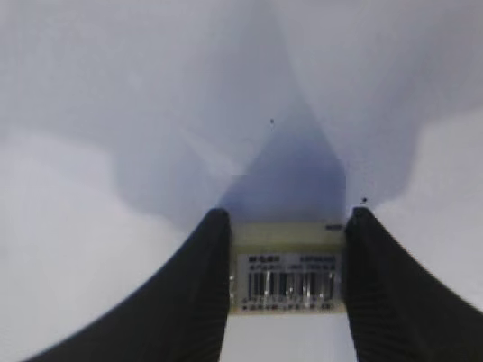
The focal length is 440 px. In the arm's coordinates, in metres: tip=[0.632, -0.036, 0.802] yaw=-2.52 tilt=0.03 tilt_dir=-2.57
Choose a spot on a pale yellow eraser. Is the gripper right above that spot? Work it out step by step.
Pale yellow eraser: pixel (286, 277)
Where the gripper would land: (285, 221)
Offset right in the picture: about 0.000 m
Offset up in the picture: about -0.009 m
Picture right, in the arm's axes = (cos(yaw), sin(yaw)) = (cos(-2.52), sin(-2.52)) = (-0.813, -0.582)
Picture up, in the arm's axes = (-sin(yaw), cos(yaw)) = (0.582, -0.813)
Move = offset right * picture right + offset up * picture up = 0.000 * (-0.813, -0.582) + (-0.009) * (0.582, -0.813) = (-0.005, 0.007) m
Goal = tip + move = (0.632, -0.036) + (-0.005, 0.007) = (0.627, -0.029) m
Distance to move = sqrt((-0.005)^2 + 0.007^2) = 0.009 m
Lined up (within 0.02 m)? 0.009 < 0.02, so yes
